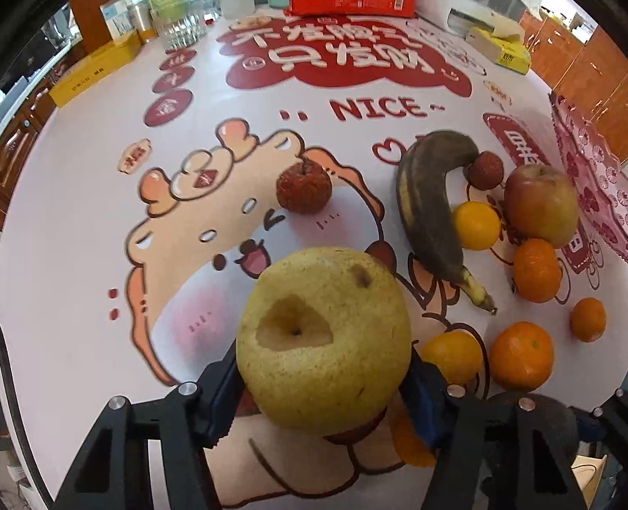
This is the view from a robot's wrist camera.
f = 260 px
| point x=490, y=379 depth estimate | 12.5 centimeters |
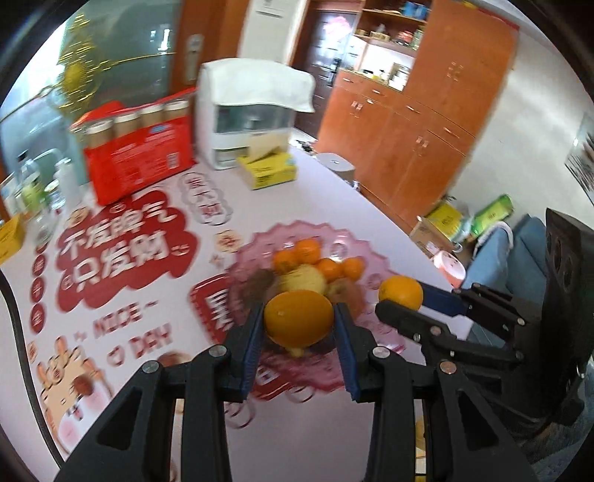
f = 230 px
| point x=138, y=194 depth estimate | 44.4 centimeters |
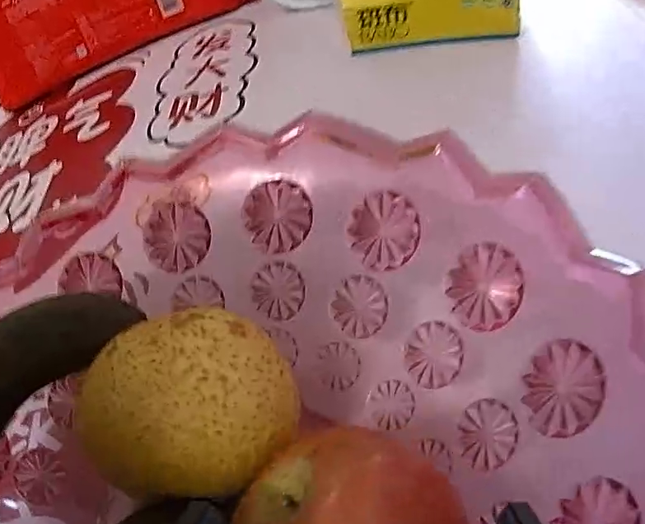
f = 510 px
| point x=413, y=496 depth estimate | 11.0 centimeters |
